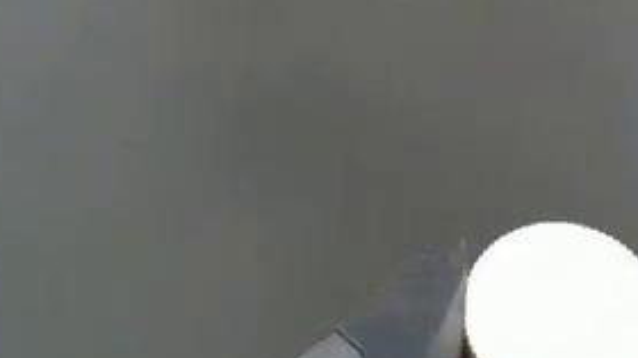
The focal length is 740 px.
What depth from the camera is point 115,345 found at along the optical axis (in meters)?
0.169

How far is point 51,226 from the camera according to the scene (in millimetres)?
187

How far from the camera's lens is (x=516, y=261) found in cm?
9.4

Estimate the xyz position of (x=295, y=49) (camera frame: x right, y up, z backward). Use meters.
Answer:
(-0.006, 0.039, -0.226)

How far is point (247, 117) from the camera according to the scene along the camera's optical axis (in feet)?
0.684

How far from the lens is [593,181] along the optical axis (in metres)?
0.199

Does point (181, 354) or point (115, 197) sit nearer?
point (181, 354)

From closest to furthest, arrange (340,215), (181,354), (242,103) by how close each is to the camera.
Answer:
(181,354)
(340,215)
(242,103)

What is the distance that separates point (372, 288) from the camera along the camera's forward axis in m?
0.178

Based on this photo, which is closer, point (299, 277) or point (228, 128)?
point (299, 277)

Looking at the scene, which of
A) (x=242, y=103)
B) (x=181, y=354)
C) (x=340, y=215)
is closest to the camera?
(x=181, y=354)

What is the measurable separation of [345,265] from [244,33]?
85mm

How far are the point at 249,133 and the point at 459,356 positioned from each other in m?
0.126

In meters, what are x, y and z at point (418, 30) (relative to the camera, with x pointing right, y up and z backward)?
(0.032, 0.047, -0.233)

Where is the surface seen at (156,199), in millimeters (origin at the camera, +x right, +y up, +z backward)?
(-38, -5, -192)

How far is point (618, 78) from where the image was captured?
225mm

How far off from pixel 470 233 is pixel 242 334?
6.1cm

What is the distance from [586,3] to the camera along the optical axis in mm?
247

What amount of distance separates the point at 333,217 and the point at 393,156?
26 millimetres

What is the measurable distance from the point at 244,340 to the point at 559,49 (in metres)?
0.137

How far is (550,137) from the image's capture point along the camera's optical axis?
0.685 feet

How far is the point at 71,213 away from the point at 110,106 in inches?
1.35

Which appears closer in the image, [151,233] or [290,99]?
[151,233]
